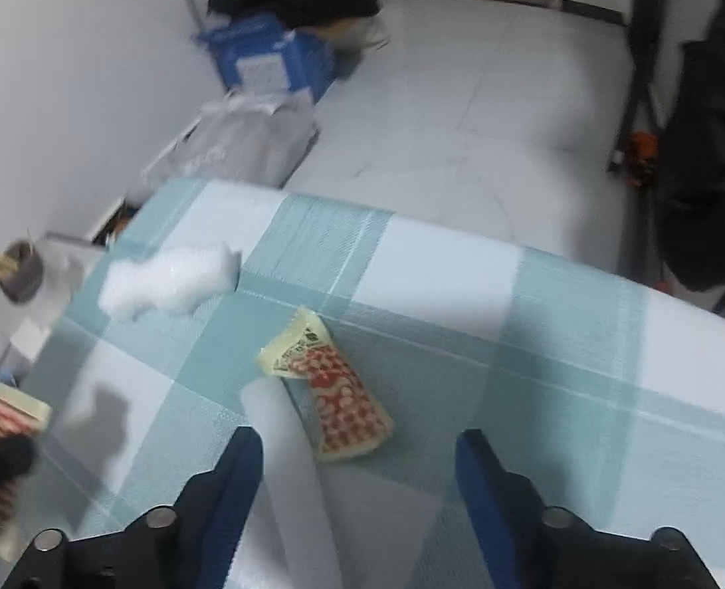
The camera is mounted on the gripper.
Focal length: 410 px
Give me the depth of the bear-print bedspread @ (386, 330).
Not found.

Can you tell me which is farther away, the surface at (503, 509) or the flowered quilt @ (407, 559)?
Flowered quilt not visible.

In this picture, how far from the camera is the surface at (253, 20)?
Around 877 millimetres.

